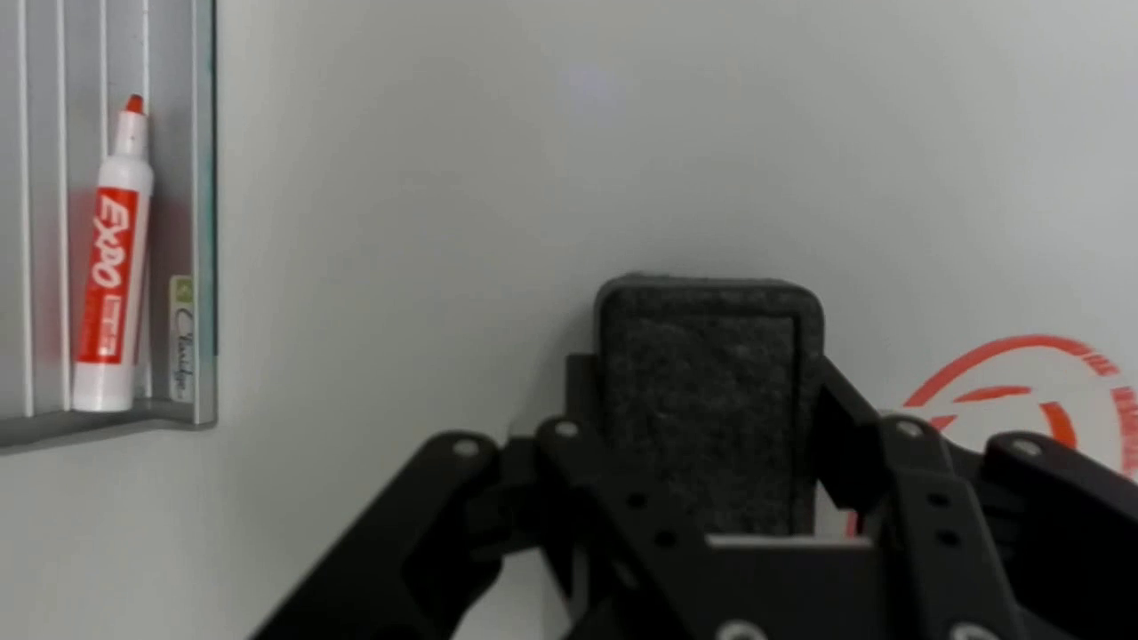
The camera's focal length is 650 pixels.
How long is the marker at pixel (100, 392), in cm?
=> 11.7 cm
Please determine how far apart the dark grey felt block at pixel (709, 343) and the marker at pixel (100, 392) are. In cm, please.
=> 21.8 cm
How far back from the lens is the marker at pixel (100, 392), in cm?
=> 23.3 cm
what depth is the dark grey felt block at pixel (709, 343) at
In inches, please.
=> 5.8 in
